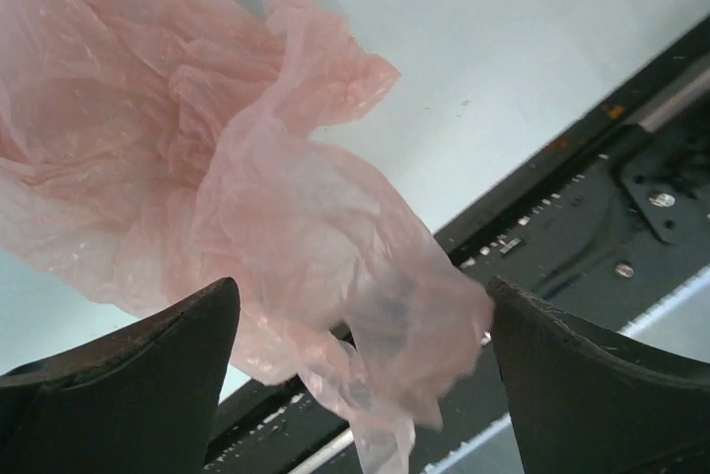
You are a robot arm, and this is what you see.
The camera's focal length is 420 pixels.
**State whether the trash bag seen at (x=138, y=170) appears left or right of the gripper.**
Left.

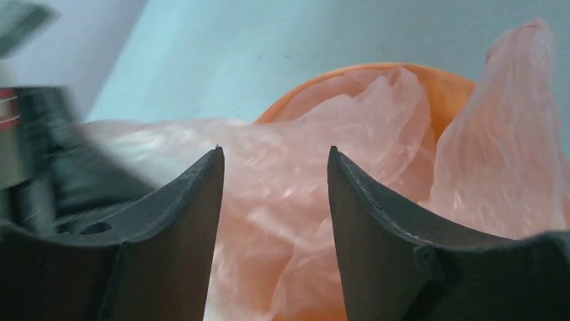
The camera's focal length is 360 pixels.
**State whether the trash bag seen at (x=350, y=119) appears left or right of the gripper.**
Right.

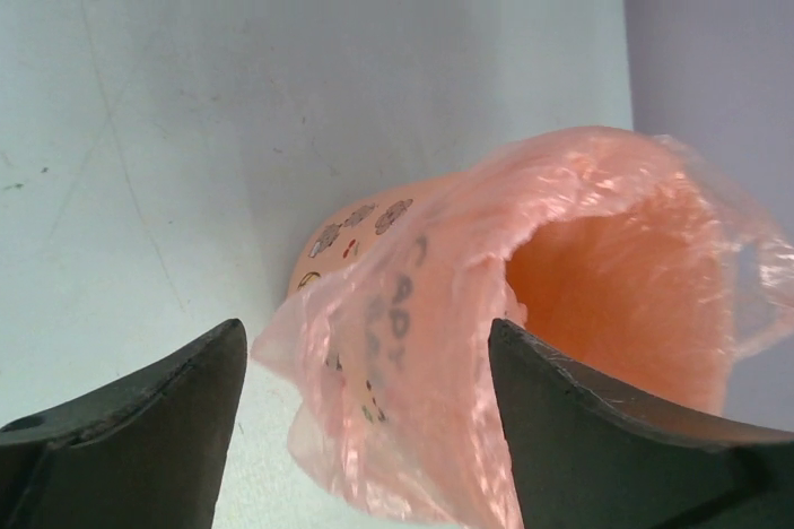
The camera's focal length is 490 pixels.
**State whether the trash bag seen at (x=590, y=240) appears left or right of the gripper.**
Right.

